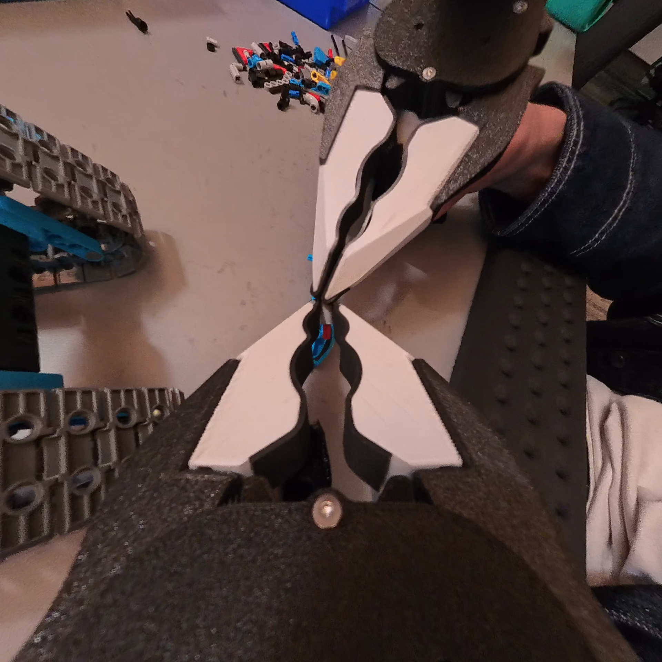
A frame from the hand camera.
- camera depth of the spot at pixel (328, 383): 17.0 cm.
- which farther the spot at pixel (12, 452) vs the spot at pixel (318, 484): The spot at pixel (318, 484).
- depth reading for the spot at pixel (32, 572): 10.5 cm.
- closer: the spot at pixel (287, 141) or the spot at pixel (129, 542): The spot at pixel (129, 542).
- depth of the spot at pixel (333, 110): 13.9 cm.
